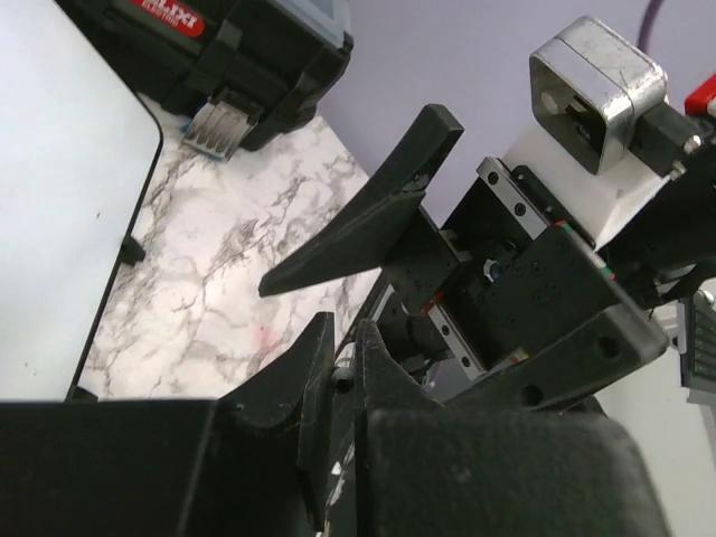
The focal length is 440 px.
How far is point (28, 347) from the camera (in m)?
0.328
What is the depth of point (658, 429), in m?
2.103
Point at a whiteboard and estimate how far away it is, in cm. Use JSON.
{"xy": [81, 140], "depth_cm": 39.5}
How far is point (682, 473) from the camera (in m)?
1.995
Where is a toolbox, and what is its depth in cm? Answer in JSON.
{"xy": [247, 67], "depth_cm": 48.8}
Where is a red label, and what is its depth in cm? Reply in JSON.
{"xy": [185, 21], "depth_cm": 44.1}
